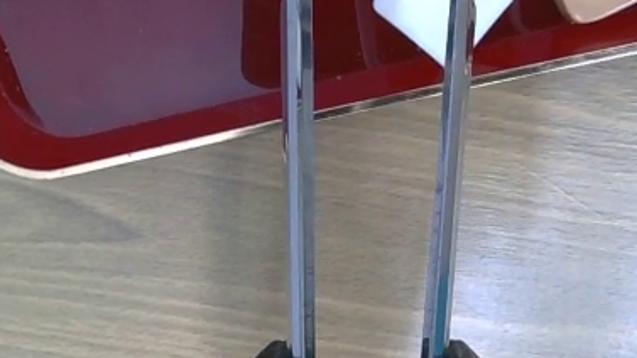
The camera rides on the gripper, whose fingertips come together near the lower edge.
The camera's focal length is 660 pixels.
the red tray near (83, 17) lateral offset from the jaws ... Left by 8.6cm
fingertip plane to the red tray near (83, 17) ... 10.6cm
